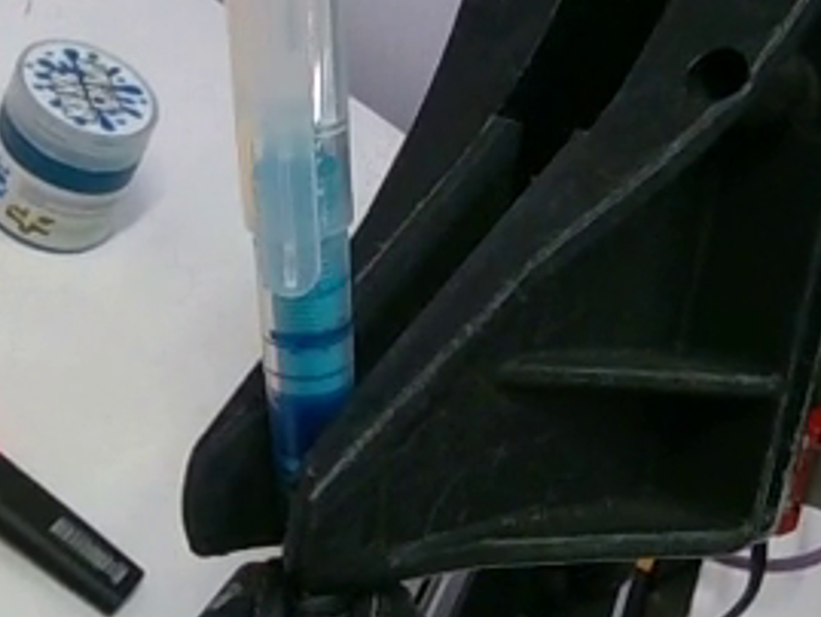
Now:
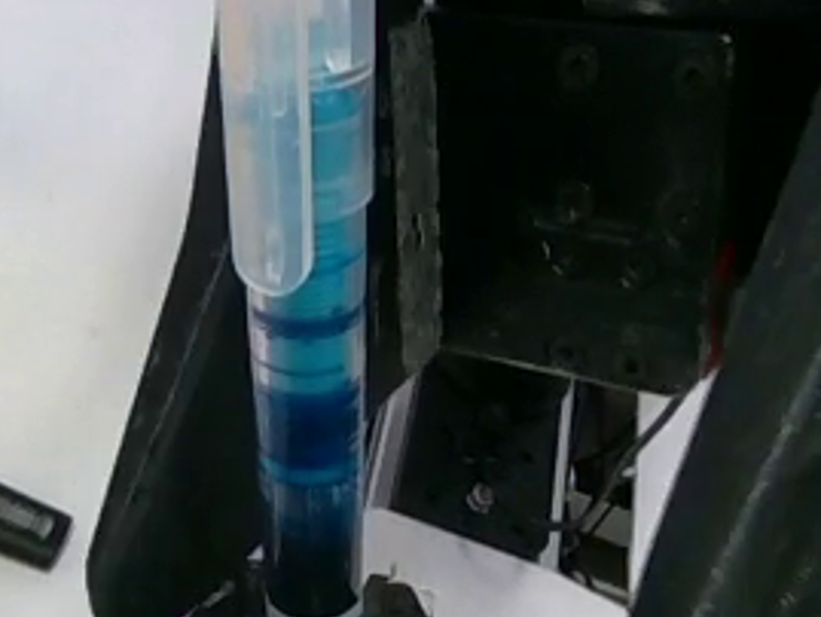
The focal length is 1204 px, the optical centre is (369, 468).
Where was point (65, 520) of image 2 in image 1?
[138, 573]
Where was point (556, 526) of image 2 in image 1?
out of view
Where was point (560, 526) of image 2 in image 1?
out of view
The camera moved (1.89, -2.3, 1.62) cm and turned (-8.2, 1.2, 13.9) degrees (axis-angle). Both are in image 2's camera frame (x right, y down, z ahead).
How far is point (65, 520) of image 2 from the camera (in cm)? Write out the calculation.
Match in image 1: (138, 573)
Lens distortion: small
Corrected for the turn = (138, 573) rotated by (8.2, -1.2, -13.9) degrees = (125, 458)
Parallax in y = 458 - 520 = -62 px
Pixels from centre = 458 - 468 = -10 px
Depth = (focal length * move down - pixels from centre * move ahead) / parallax = (1204 * (-2.3) - (-10) * 1.62) / (-62) = (-2769.2 - (-16.2)) / (-62) = -2753 / (-62) = 44.4 cm
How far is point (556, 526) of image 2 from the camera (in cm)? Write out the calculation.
Match in image 1: out of view, so can't triangulate
Depth by eye ≈ 52.9 cm
